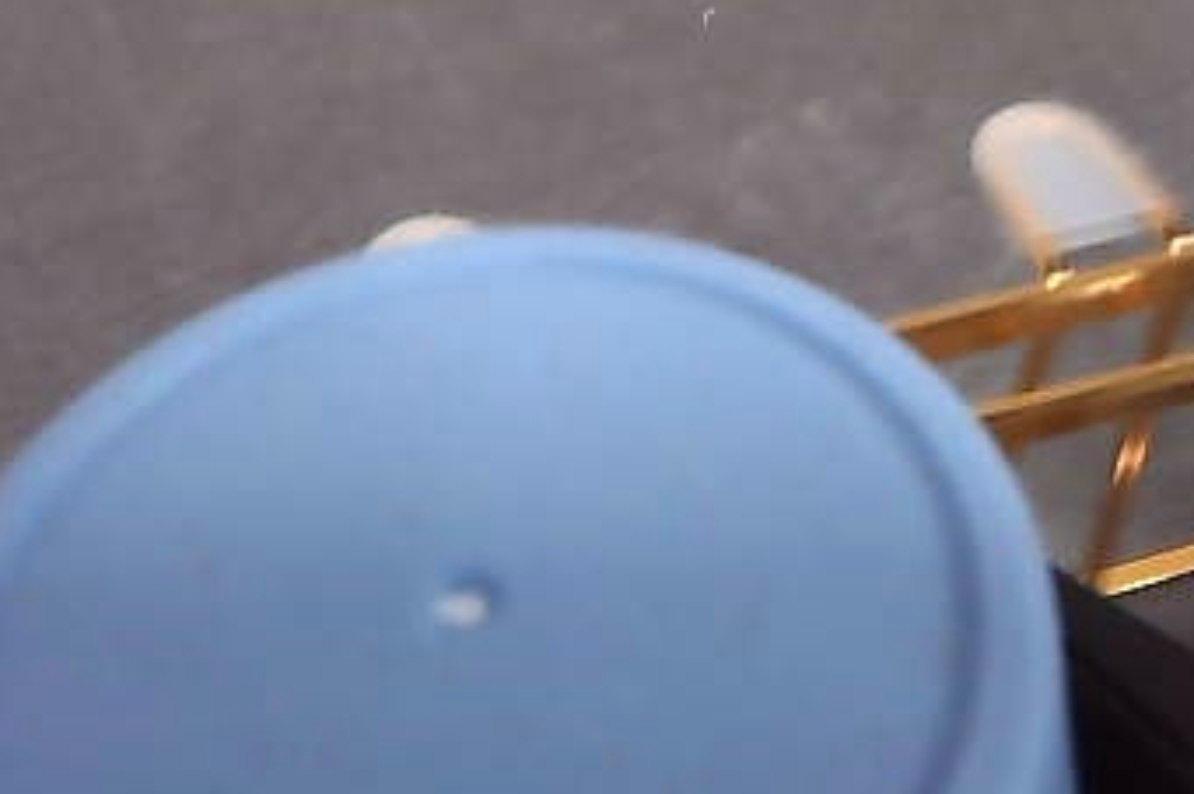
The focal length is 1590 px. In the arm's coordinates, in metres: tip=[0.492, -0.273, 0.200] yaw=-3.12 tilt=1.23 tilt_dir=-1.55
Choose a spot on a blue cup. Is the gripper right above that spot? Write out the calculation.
Blue cup: pixel (495, 676)
Spot straight below the gripper: (570, 588)
Offset right in the picture ≈ -0.004 m
Offset up in the picture ≈ -0.036 m
Picture right, in the arm's axes = (cos(yaw), sin(yaw)) = (cos(-3.12), sin(-3.12)) = (-1.000, -0.022)
Picture up, in the arm's axes = (-sin(yaw), cos(yaw)) = (0.022, -1.000)
Move = offset right * picture right + offset up * picture up = -0.004 * (-1.000, -0.022) + (-0.036) * (0.022, -1.000) = (0.003, 0.036) m
Goal = tip + move = (0.492, -0.273) + (0.003, 0.036) = (0.495, -0.237) m
Distance to move = sqrt(0.003^2 + 0.036^2) = 0.036 m
Lined up (within 0.02 m)? 0.036 >= 0.02, so no
